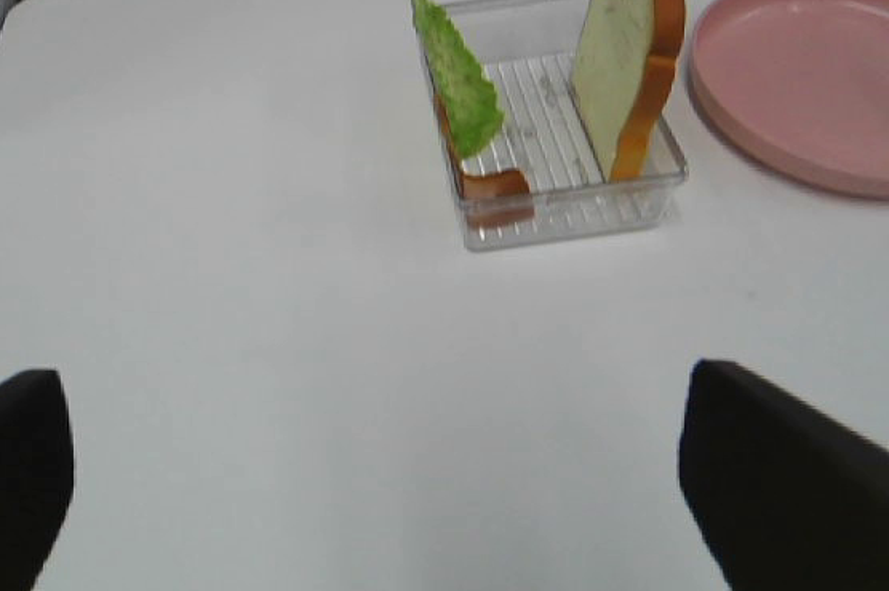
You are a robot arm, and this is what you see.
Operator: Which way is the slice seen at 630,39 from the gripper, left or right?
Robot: Right.
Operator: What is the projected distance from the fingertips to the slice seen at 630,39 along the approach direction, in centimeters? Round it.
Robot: 36cm.
